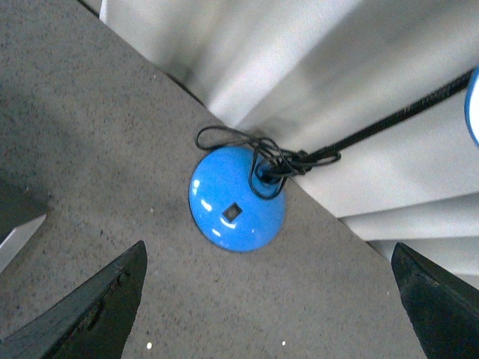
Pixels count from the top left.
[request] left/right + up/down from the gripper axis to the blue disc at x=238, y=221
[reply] left by 1.0cm; down by 14.5cm
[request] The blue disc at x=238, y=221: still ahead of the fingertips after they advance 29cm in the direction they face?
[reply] nope
